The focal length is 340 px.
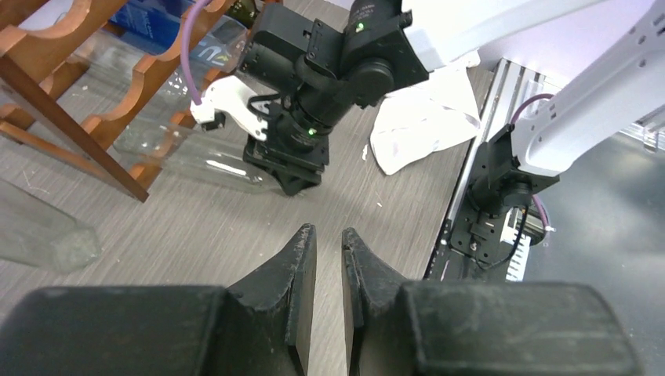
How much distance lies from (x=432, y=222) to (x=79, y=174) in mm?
515

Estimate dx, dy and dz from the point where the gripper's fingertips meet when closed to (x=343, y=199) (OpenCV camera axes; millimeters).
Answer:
(19, -4, 357)

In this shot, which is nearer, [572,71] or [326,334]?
[326,334]

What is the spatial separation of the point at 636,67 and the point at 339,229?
35.3 centimetres

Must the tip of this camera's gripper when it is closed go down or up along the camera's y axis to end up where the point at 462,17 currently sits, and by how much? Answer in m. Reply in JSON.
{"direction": "up", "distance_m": 0.133}

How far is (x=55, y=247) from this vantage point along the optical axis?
0.387m

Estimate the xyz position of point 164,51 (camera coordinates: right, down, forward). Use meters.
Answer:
(-0.265, -0.220, 0.531)

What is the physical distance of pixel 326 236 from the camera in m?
0.481

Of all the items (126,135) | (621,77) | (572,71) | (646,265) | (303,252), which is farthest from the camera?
(572,71)

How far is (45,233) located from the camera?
1.158 ft

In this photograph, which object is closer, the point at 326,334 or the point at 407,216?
the point at 326,334

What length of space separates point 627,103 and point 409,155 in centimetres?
28.7

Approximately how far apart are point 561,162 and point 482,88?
316mm

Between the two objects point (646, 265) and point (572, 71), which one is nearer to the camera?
point (646, 265)

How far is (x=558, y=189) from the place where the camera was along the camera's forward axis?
1.820 feet

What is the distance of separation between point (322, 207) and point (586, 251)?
41.1 centimetres

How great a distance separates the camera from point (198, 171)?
48.9cm

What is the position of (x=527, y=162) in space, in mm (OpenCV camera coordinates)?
(212, -30, 366)

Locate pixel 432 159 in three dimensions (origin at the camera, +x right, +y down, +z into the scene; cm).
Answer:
(16.2, -5.0, 55.0)

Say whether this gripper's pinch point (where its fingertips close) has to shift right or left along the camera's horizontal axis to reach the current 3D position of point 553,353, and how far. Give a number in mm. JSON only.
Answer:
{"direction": "right", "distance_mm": 22}

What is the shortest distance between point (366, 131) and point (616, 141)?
46.3 centimetres

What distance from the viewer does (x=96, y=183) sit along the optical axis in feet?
1.555

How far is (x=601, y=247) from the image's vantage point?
520 millimetres

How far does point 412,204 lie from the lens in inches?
20.27

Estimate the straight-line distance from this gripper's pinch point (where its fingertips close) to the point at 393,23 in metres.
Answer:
0.170

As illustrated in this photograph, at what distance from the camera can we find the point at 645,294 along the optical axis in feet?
1.632

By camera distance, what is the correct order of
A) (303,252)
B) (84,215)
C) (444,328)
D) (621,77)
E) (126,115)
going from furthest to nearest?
1. (84,215)
2. (126,115)
3. (621,77)
4. (303,252)
5. (444,328)
